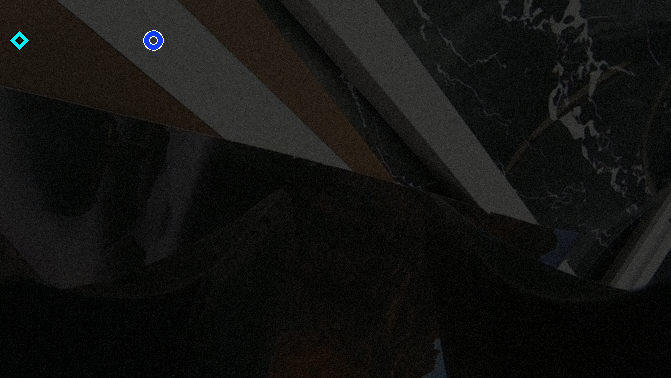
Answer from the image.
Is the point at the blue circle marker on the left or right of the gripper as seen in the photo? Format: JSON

{"answer": "left"}

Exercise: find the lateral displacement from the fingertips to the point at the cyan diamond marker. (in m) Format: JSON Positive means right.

{"right_m": -0.097}

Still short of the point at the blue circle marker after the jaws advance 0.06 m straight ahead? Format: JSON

{"answer": false}

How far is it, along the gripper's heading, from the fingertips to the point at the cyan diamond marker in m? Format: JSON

{"answer_m": 0.019}

